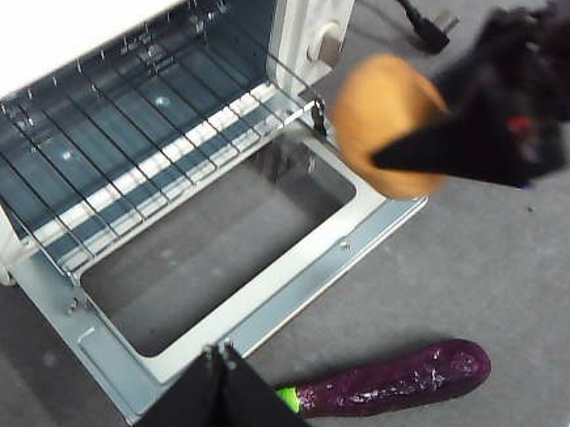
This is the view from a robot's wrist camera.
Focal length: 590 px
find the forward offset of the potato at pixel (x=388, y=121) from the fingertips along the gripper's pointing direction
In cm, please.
It's 23 centimetres.
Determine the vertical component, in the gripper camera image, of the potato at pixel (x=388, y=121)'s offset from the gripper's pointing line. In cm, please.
Offset is 2 centimetres up.
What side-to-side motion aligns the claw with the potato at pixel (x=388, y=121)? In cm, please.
Should be 9 centimetres right.
